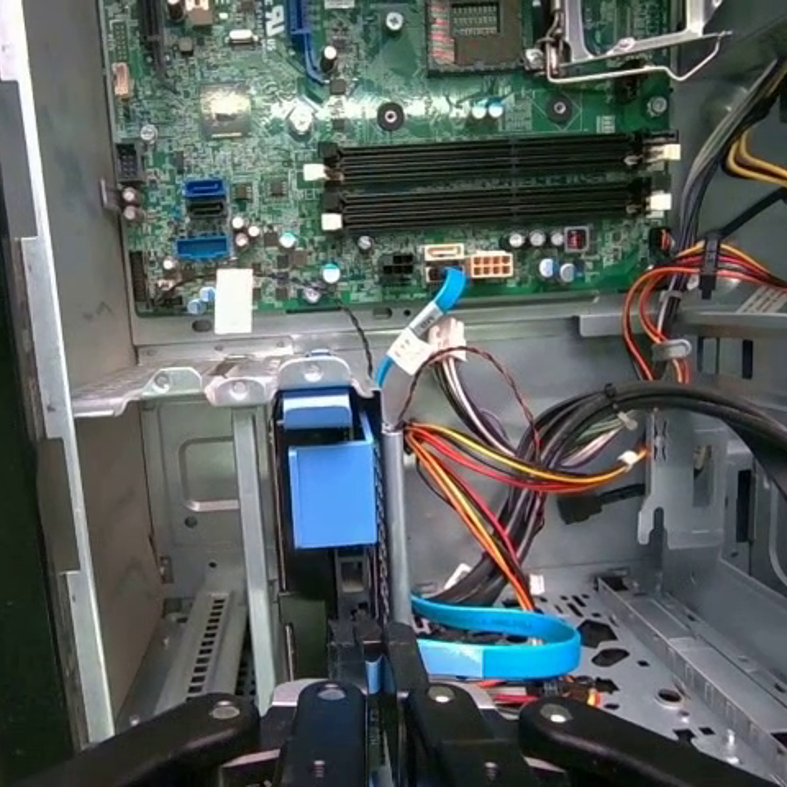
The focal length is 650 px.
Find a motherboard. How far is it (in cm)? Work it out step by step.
Position in the image: (341, 148)
Edge pixels: (117, 158), (671, 158)
Span in the image = 671 - 117 = 554 px
Actual span ≈ 23.5 cm
Depth = focal length * actual span / span in the image = 650 * 23.5 / 554 = 27.6 cm
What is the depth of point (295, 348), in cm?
30.6
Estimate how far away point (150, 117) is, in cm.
27.8
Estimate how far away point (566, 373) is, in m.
0.31
